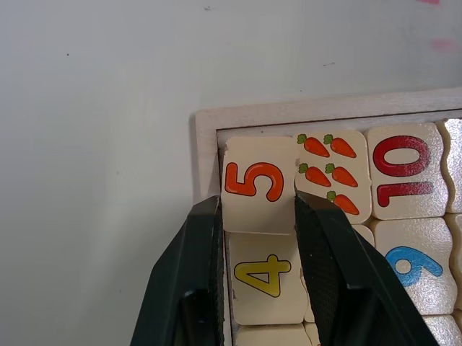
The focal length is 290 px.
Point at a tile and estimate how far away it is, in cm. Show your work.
Pixel: (409, 189)
Edge pixels: (403, 124), (411, 218)
Apparent size = sqrt((411 - 403)**2 + (218 - 124)**2) = 94 px
Actual size ~ 3.5 cm
Depth = focal length * actual size / apparent size = 290 * 3.5 / 94 = 10.8 cm
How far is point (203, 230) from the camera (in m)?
0.07
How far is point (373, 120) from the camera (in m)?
0.11
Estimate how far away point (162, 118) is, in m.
0.12
